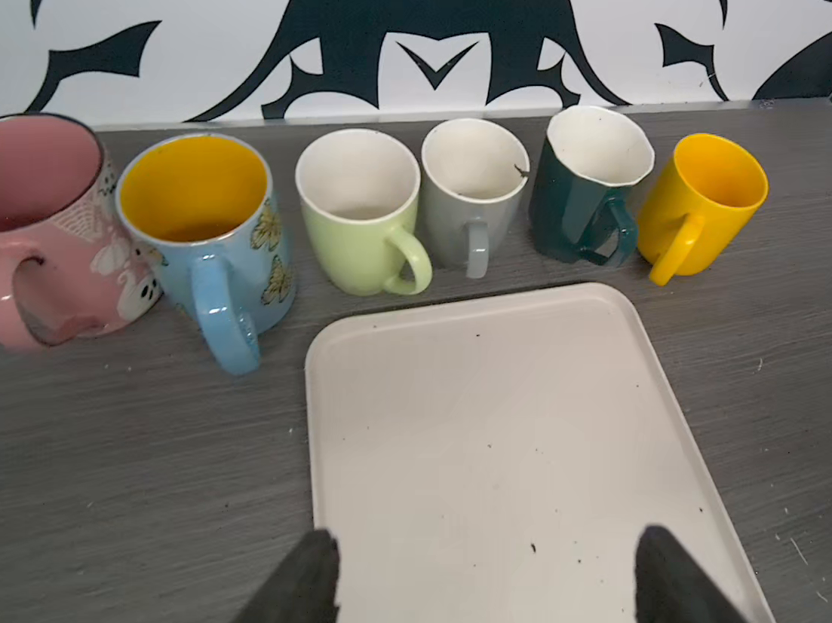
Is the yellow mug at pixel <727, 175> still farther away than 0.21 metres along the line the tool tip is pointing?
yes
